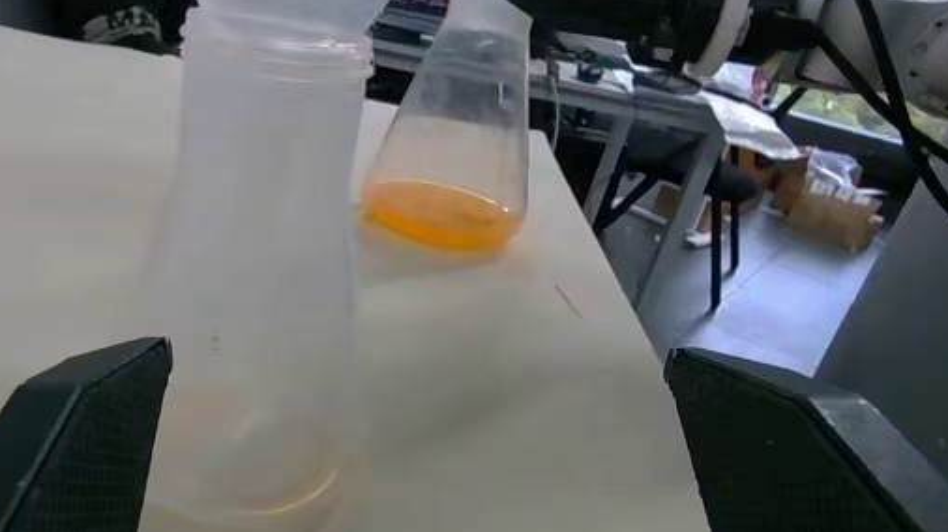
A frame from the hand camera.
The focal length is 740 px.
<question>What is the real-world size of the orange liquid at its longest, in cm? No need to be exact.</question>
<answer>around 9 centimeters</answer>
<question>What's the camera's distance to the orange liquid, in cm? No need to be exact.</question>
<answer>It's roughly 43 centimeters from the lens.</answer>
